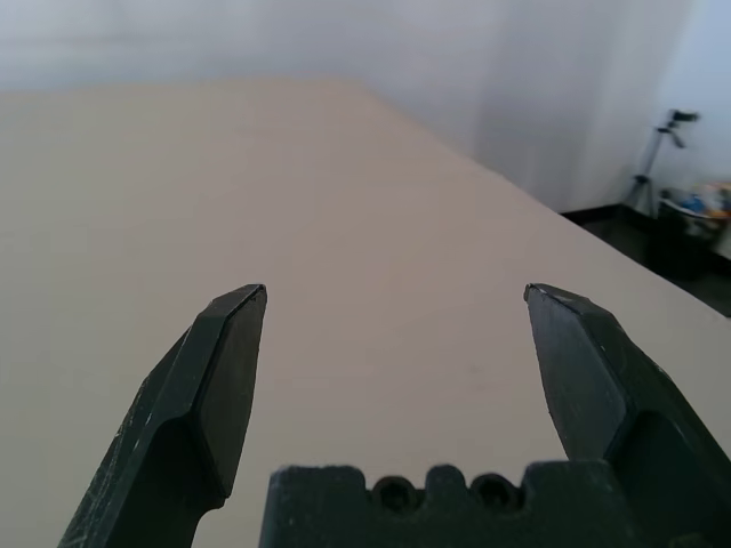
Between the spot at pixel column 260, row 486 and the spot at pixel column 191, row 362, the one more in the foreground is the spot at pixel column 191, row 362.
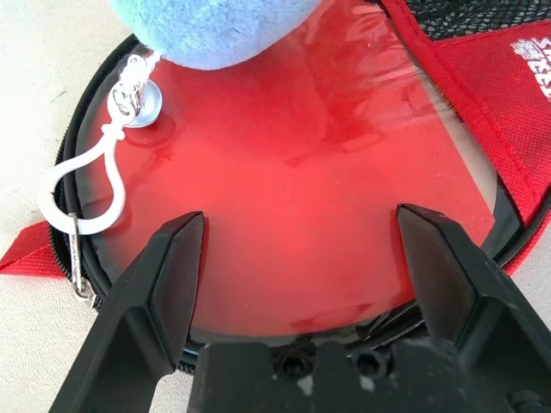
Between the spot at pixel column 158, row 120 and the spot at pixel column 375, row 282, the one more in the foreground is the spot at pixel column 375, row 282.
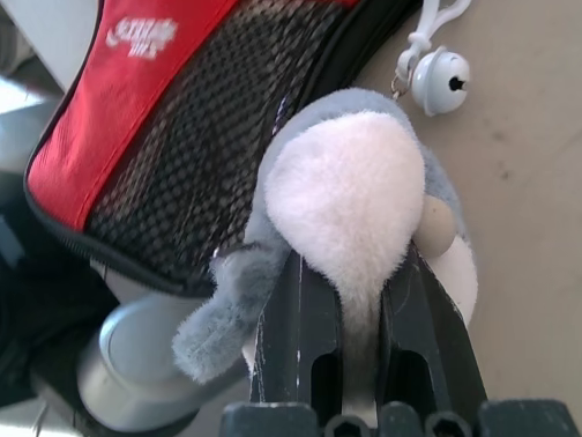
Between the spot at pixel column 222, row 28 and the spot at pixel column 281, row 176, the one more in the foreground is the spot at pixel column 281, row 176.
